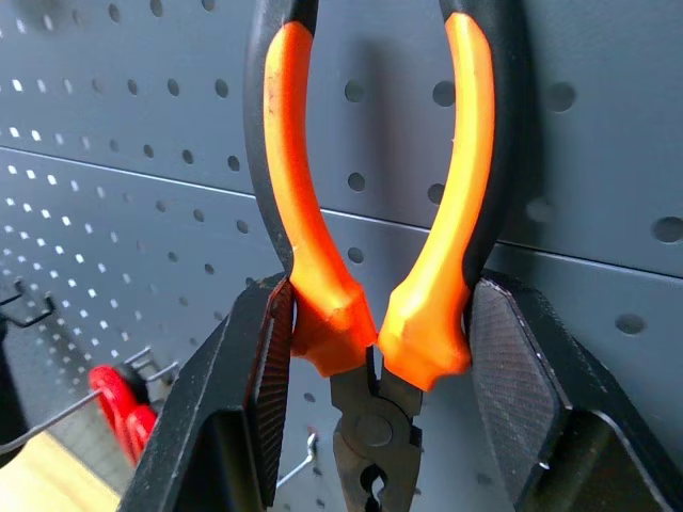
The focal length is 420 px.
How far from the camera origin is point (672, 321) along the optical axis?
98 mm

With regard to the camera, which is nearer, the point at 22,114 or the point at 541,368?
the point at 541,368

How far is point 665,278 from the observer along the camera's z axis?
0.312ft

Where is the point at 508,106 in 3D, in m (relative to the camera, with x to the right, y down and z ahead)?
(0.032, -0.028, 0.078)

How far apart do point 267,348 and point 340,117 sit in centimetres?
7.7

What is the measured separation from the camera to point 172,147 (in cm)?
16.5

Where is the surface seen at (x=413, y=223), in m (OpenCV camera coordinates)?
(0.023, -0.009, 0.123)

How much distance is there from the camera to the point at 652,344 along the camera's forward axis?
10.3cm

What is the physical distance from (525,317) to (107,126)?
0.610 ft

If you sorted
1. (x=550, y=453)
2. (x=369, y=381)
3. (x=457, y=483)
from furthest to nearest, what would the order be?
1. (x=457, y=483)
2. (x=369, y=381)
3. (x=550, y=453)

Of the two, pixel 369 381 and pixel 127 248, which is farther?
pixel 127 248

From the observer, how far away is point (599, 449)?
5.8 centimetres

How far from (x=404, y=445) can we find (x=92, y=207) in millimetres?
198

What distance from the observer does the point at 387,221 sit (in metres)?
0.128

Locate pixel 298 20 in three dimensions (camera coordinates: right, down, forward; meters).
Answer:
(-0.007, -0.045, 0.079)

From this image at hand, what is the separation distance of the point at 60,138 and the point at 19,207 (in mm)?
89

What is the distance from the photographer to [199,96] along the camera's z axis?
147mm

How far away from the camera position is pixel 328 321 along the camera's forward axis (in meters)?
0.088

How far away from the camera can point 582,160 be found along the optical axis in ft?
0.303

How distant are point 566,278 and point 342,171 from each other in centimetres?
6.9

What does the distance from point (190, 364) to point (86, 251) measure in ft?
0.686

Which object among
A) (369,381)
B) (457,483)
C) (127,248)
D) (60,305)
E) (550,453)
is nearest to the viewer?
(550,453)

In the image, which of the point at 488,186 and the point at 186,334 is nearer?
the point at 488,186
